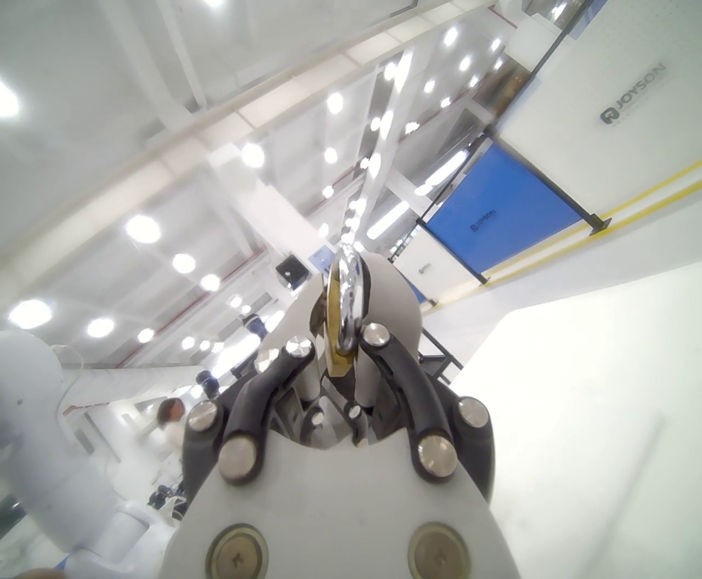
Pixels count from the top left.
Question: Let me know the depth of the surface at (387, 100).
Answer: Approximately 5.66 m.

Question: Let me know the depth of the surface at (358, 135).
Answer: Approximately 5.85 m.

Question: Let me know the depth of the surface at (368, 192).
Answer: Approximately 6.64 m.

